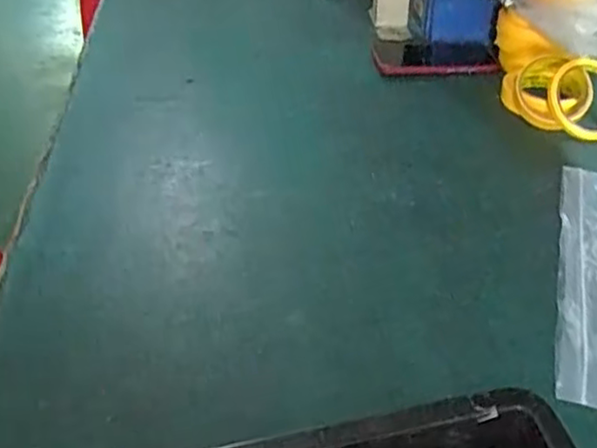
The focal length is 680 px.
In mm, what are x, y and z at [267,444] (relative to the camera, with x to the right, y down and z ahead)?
(-15, 113, 361)

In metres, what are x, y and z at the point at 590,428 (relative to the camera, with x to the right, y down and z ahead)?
(0.190, 0.133, 0.436)

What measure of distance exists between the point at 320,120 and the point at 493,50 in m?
0.292

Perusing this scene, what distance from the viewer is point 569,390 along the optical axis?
46.2cm

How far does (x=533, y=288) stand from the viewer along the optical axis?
548 mm

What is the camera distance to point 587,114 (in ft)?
2.483

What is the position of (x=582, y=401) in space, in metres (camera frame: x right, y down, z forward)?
(0.193, 0.120, 0.453)

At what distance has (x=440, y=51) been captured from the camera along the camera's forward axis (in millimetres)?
975

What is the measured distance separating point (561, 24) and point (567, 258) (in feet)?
1.114

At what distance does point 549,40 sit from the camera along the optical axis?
788 mm

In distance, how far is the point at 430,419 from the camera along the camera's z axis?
0.375 m

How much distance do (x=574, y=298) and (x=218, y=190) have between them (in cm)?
34.5

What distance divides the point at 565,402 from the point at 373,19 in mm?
750

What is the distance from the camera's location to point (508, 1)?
0.827 m

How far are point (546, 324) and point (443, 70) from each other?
0.467 m

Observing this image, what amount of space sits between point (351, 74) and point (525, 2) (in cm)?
30.4

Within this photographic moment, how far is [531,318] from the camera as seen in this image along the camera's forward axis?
1.715 feet

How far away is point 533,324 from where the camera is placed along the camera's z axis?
51.7 cm
